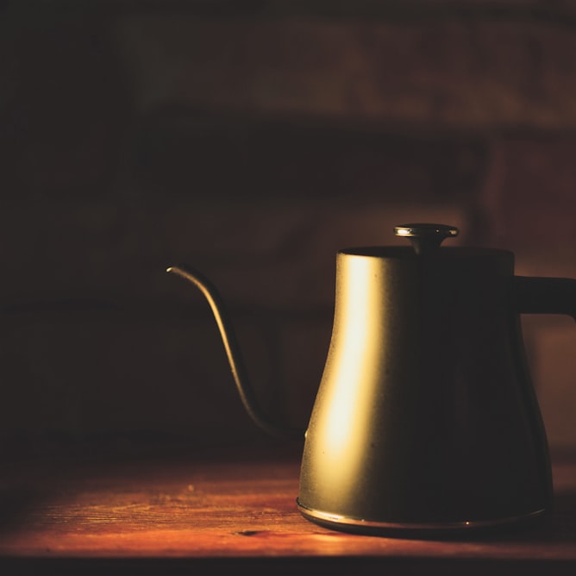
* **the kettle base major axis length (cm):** 14.0
